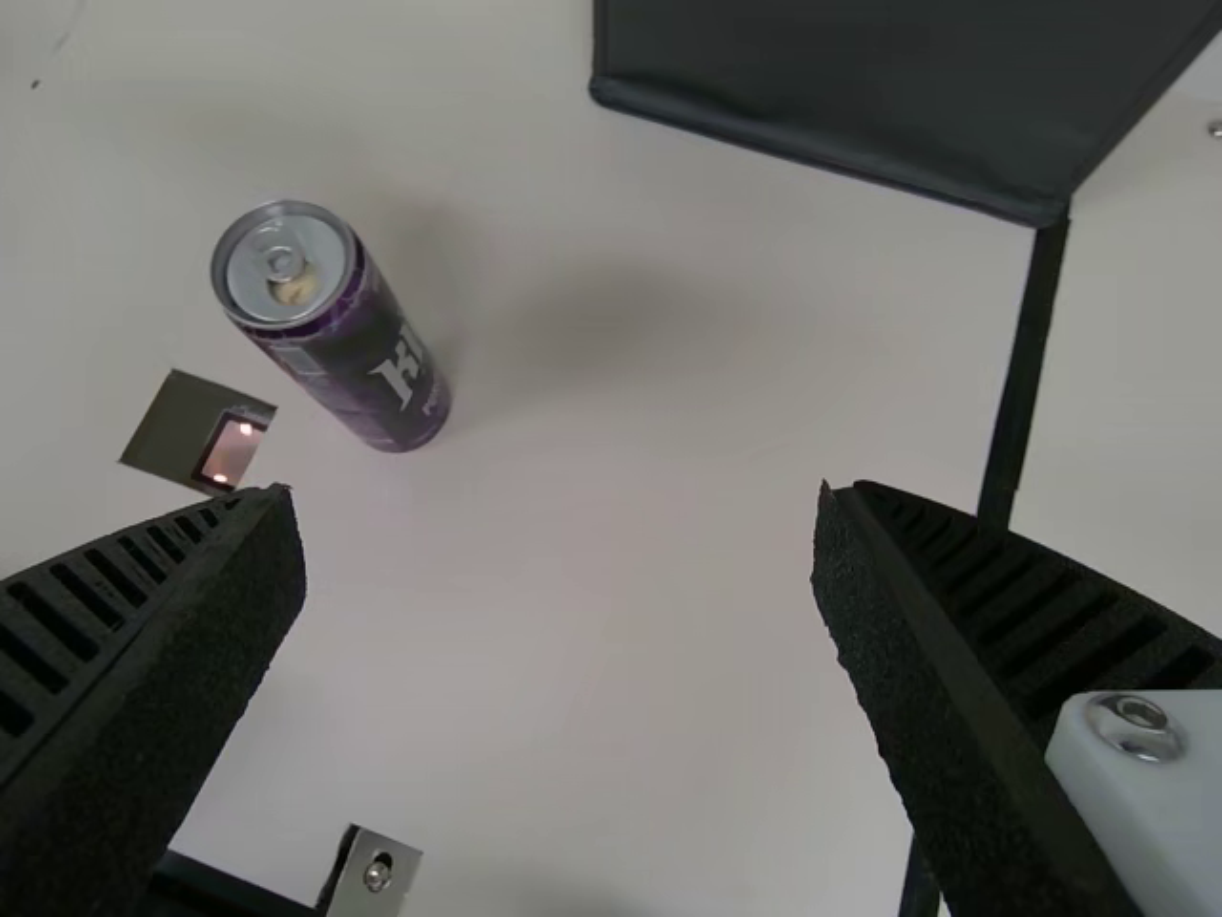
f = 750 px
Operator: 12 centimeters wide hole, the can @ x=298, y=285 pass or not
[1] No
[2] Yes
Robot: 2
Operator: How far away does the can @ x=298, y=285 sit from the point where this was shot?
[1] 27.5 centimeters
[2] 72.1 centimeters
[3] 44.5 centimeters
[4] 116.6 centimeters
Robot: 1
